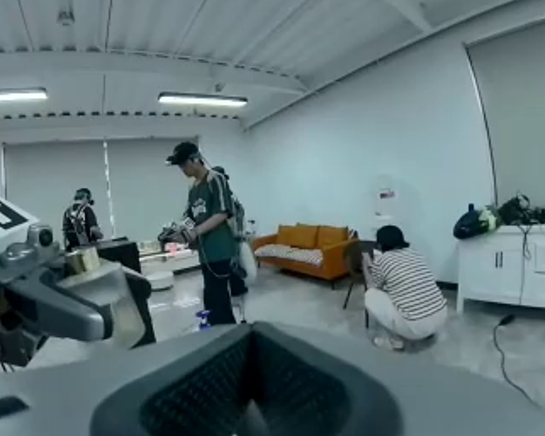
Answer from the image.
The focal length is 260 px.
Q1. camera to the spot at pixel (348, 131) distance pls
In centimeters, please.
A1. The spot at pixel (348, 131) sits 323.6cm from the camera.

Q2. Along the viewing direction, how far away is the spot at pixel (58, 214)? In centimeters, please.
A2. Along the camera's viewing axis, the spot at pixel (58, 214) is 345.2cm out.

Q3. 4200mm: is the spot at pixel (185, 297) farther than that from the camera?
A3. nope

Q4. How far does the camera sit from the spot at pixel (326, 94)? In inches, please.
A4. From the viewpoint of this photo, the spot at pixel (326, 94) is 134.0in away.

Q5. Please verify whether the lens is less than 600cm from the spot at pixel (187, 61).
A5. yep

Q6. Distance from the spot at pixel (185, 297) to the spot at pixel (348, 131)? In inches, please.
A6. The actual distance between the spot at pixel (348, 131) and the spot at pixel (185, 297) is close to 123.0in.

